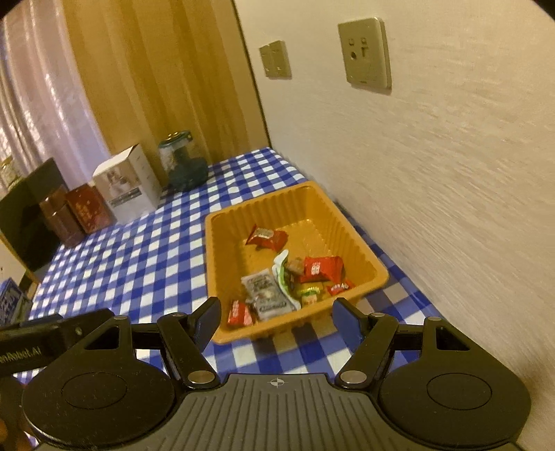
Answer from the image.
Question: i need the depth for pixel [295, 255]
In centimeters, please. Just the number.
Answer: 43.7

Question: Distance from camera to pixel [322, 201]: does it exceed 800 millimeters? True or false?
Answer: false

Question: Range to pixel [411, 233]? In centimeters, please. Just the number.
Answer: 31.0

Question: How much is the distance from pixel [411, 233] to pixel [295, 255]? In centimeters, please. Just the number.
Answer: 19.7

